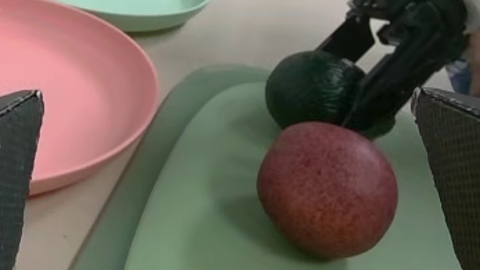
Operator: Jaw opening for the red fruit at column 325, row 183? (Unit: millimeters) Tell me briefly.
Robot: It's about 60 mm across.
